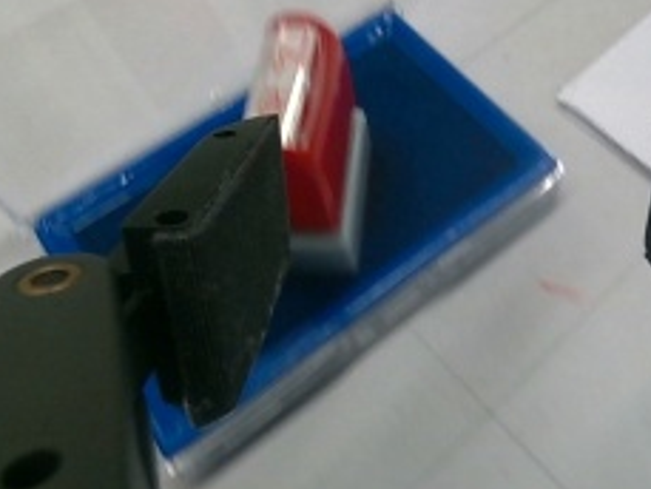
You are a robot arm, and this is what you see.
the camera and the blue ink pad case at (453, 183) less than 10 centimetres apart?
no
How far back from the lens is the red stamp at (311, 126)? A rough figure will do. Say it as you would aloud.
sixteen centimetres
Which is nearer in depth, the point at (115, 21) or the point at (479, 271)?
the point at (479, 271)
